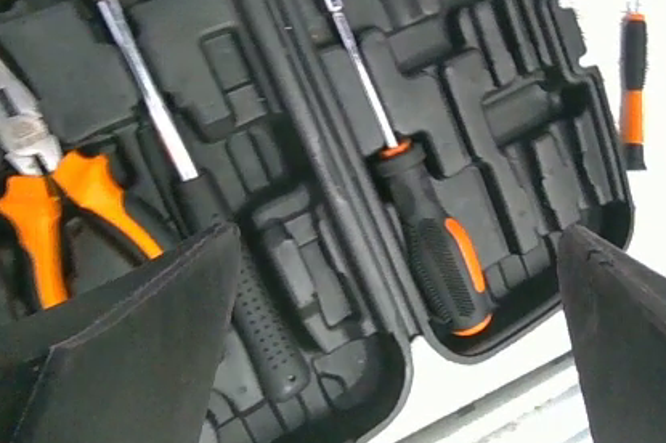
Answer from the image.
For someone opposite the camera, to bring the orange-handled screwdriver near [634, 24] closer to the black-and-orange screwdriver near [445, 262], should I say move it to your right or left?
right
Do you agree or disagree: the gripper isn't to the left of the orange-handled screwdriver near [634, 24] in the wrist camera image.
disagree
